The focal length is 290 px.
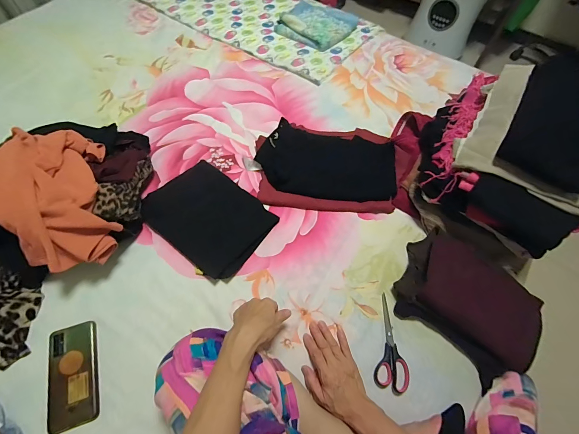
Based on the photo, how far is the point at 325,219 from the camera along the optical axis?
65.6cm

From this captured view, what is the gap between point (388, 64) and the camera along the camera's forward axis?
93.4 cm

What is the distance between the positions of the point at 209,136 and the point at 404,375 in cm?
69.8

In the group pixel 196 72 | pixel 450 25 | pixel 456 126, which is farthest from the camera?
pixel 450 25

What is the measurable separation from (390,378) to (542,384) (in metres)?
1.304

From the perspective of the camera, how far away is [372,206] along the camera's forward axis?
667 mm

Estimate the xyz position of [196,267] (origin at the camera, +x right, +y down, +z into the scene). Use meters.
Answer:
(-0.192, 0.106, 0.593)

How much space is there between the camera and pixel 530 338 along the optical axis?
547mm

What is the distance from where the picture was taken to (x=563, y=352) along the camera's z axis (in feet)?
4.372

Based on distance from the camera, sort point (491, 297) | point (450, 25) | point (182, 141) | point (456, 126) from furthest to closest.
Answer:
point (450, 25) > point (182, 141) > point (456, 126) > point (491, 297)

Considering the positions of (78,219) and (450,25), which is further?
(450,25)

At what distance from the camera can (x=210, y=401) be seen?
35.0 centimetres

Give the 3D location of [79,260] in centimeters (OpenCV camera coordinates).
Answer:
(-37.9, 7.9, 51.7)

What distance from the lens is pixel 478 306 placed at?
21.54 inches

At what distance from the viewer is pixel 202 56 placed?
3.042ft

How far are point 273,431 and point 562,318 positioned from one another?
169.8 cm

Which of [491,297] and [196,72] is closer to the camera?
[491,297]

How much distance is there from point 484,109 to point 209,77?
29.55 inches

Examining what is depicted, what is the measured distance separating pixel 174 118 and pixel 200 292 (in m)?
0.498

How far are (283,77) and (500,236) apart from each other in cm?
71.4

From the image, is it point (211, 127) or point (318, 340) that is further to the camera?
point (211, 127)

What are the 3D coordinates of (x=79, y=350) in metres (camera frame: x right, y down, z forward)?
(-0.373, 0.238, 0.507)

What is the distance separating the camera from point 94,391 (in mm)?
488
